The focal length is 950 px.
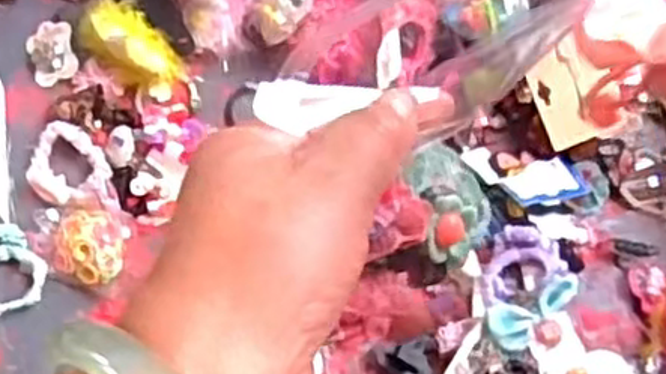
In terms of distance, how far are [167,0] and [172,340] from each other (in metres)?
0.633

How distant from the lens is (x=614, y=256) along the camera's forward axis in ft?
2.607

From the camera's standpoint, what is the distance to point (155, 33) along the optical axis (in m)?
0.803

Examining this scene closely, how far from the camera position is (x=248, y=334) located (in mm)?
227

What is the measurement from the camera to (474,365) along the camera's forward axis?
748 mm

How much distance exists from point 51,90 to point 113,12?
90mm

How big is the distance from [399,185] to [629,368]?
539mm

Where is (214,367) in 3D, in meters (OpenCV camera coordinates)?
(-0.028, 0.043, 0.222)

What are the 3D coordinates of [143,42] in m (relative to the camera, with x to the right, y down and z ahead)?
(-0.160, -0.122, 0.787)

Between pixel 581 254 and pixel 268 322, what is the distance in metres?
0.603

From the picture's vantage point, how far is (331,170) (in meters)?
0.245

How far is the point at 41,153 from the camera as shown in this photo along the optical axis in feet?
2.545

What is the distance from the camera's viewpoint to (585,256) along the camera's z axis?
794 millimetres

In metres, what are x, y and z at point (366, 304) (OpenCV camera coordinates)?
(0.009, 0.034, 0.276)

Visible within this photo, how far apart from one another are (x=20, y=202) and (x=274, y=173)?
1.906 feet

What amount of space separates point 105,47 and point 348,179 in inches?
22.86

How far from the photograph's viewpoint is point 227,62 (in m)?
0.818

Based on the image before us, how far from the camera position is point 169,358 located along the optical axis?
0.222 m
